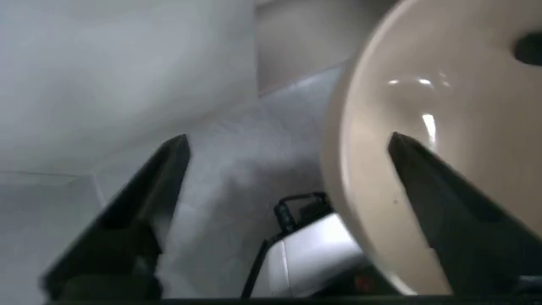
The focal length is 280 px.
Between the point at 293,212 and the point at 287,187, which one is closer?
the point at 293,212

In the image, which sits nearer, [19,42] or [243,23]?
[19,42]

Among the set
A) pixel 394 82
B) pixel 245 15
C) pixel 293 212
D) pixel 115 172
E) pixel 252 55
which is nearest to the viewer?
pixel 394 82

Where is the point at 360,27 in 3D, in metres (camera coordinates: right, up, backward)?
(0.185, 0.260, -0.557)

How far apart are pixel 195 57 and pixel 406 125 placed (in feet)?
0.81

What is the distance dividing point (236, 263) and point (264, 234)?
0.316 ft

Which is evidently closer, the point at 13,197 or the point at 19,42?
the point at 19,42

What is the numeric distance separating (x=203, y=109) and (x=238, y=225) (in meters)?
0.31

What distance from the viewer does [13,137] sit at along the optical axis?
309 millimetres

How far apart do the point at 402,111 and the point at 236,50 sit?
9.57 inches

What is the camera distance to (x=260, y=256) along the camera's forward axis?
461 millimetres

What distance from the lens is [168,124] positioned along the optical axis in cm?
48.6

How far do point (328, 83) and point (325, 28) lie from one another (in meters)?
0.17

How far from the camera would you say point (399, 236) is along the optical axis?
154mm

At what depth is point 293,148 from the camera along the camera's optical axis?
0.68 metres

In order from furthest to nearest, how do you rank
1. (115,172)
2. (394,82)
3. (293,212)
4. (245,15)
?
(115,172) → (293,212) → (245,15) → (394,82)

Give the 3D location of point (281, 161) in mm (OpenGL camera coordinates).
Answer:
(29, -15, -678)

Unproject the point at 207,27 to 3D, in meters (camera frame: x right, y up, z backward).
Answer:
(-0.062, 0.129, -0.278)

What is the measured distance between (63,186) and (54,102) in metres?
0.35

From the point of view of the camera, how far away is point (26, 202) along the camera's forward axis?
1.465ft

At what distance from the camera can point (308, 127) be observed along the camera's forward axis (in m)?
0.69

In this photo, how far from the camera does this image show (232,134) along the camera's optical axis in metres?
0.67

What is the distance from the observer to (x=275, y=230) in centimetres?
66.6
